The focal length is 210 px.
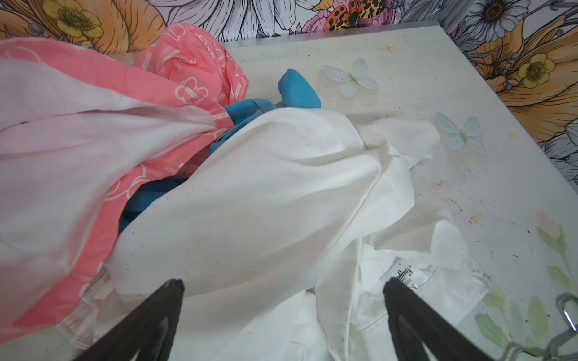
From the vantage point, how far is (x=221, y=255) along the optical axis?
0.160 metres

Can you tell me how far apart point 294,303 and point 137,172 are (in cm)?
16.6

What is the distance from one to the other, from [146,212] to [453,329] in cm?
17.6

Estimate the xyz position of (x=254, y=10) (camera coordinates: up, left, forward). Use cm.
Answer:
(30.6, 6.7, 39.0)

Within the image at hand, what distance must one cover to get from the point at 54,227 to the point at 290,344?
8.24 inches

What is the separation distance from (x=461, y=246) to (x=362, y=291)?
95mm

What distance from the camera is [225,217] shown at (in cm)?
16.1

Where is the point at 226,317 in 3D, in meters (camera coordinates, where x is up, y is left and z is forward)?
(-0.087, 0.043, 0.144)

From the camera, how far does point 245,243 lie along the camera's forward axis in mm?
160

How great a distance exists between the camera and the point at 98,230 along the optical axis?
151 millimetres

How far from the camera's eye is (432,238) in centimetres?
18.3

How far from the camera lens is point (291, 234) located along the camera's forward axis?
0.158m

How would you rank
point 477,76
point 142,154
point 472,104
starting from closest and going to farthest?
point 142,154 < point 472,104 < point 477,76

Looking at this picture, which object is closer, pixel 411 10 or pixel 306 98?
pixel 306 98

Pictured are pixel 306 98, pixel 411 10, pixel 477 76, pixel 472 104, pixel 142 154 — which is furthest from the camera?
pixel 411 10

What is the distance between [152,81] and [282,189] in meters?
0.143

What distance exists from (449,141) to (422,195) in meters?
0.257

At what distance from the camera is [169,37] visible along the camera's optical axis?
10.72 inches

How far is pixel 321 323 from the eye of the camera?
213 mm

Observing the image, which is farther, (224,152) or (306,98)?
(306,98)

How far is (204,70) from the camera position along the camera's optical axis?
282 mm

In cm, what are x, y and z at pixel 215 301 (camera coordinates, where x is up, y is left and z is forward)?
(-7.8, 5.2, 14.7)

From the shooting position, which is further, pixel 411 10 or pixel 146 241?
pixel 411 10
